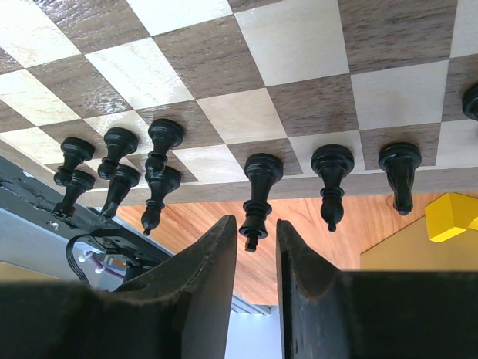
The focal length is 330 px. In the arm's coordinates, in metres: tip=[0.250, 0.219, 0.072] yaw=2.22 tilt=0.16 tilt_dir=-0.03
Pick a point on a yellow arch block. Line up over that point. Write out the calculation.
Yellow arch block: at (458, 212)
Where the gripper would land: (254, 223)
Error right in the image ≈ 0.119 m
Error up in the image ≈ -0.047 m, after correcting for the viewing angle (in raw pixels, the point is above the landing spot)
Image right, in the arm's axes = (cos(yaw), sin(yaw)) = (cos(2.22), sin(2.22)) = (-0.605, 0.797)
Image up, in the arm's axes = (-sin(yaw), cos(yaw)) = (-0.797, -0.605)
Move = error right × image right + error up × image up = 0.119 × (-0.605, 0.797) + (-0.047) × (-0.797, -0.605) = (-0.035, 0.123) m
Goal = tip + move = (0.250, 0.219) + (-0.035, 0.123) = (0.215, 0.342) m
Length of the move = √((-0.035)² + 0.123²) = 0.128 m
Already lined up (within 0.02 m)? 0.128 ≥ 0.02, so no
